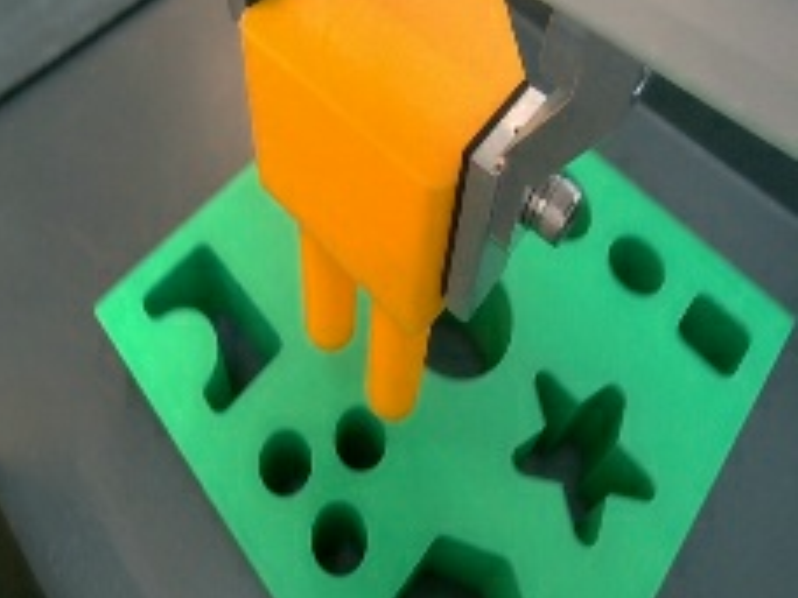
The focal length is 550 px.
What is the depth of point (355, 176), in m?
0.123
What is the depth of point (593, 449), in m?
0.255
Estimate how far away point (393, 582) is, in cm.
20.4
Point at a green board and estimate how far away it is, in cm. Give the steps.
Position in the image: (540, 491)
Endpoints: (252, 558), (718, 260)
Size in the image = √((718 - 252)² + (558 - 260)²) = 553 px
True size ≈ 23.9 cm
Depth = focal length · true size / size in the image = 550 · 23.9 / 553 = 23.8 cm
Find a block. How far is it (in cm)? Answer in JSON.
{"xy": [372, 75], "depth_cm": 11.9}
